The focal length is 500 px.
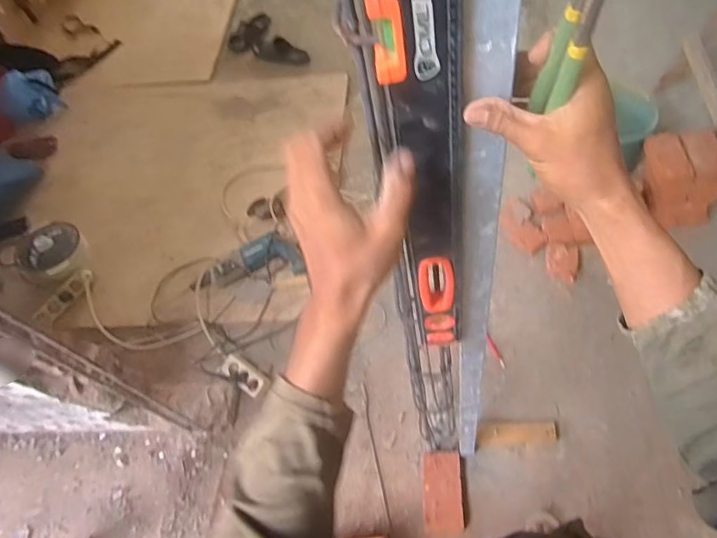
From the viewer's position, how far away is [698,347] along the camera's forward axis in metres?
0.324

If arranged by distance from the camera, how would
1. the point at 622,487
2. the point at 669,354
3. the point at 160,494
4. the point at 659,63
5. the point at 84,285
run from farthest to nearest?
the point at 659,63 > the point at 84,285 > the point at 160,494 > the point at 622,487 > the point at 669,354

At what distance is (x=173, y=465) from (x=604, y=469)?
116.3 centimetres

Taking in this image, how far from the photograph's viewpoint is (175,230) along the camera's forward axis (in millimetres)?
1961

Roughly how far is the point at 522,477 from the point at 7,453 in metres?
1.419

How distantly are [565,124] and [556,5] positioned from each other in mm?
2277

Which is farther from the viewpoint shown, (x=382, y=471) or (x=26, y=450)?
(x=26, y=450)

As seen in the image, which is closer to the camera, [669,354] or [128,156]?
[669,354]

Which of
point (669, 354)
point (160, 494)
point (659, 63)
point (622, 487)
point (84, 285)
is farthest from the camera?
point (659, 63)

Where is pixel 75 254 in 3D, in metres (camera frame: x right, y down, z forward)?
(-0.902, -0.053, 1.855)

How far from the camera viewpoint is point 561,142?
12.93 inches

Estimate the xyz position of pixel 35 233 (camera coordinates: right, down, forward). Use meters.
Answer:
(-1.026, -0.122, 1.862)

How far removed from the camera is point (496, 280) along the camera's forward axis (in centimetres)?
166.6

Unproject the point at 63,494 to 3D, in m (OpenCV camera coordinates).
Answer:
(-0.747, 0.588, 1.506)

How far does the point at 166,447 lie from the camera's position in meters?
1.505

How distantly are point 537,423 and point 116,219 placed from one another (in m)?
1.571

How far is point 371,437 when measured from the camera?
4.786ft

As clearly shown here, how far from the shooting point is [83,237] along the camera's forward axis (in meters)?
1.884

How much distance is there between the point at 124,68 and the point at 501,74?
2521mm

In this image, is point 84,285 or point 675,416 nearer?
point 675,416

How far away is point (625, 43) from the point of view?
2.150 m

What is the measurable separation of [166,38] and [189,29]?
0.115 m

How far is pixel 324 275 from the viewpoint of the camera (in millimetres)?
376
